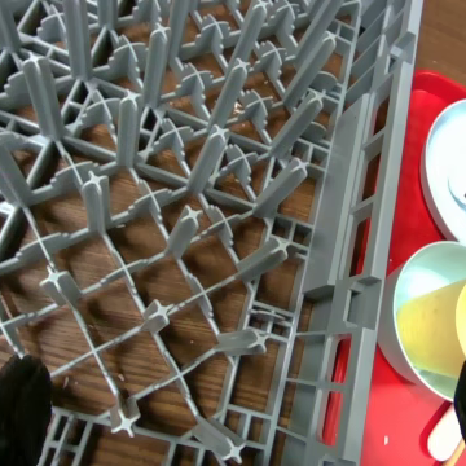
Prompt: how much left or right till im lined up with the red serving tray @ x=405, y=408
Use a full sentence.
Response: Seen from the wrist camera, the red serving tray @ x=405, y=408 is offset from the fingertips by 11.9cm to the right.

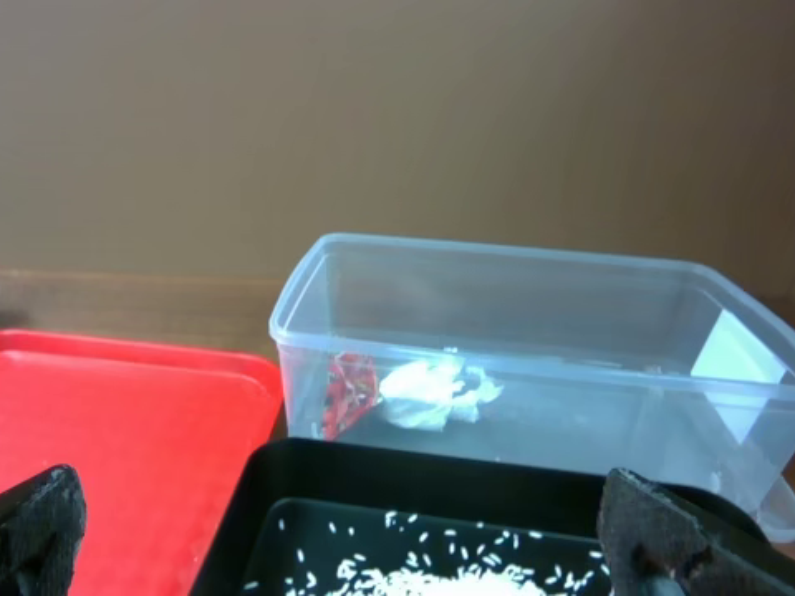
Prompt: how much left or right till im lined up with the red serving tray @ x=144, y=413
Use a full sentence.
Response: Seen from the wrist camera, the red serving tray @ x=144, y=413 is offset from the fingertips by 14.9cm to the left.

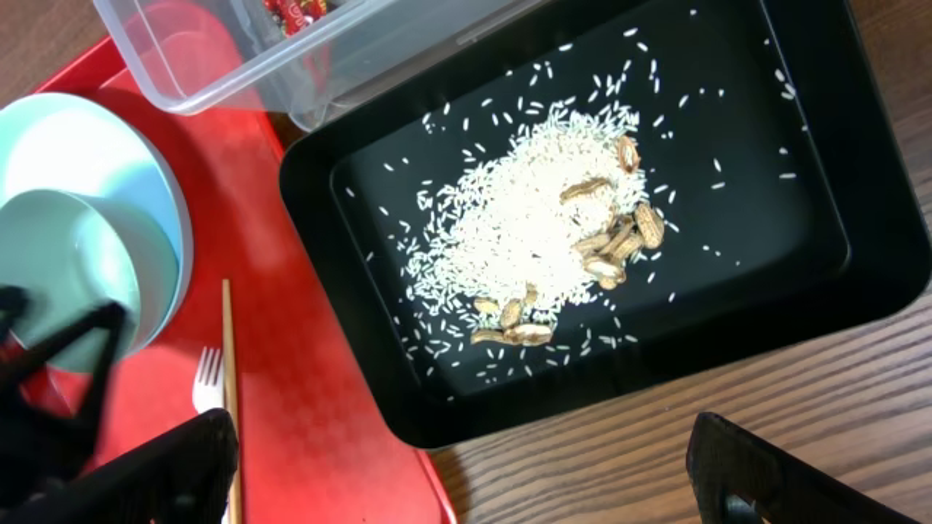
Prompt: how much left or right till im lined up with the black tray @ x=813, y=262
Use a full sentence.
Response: Seen from the wrist camera, the black tray @ x=813, y=262 is offset from the fingertips by 18.0cm to the right.

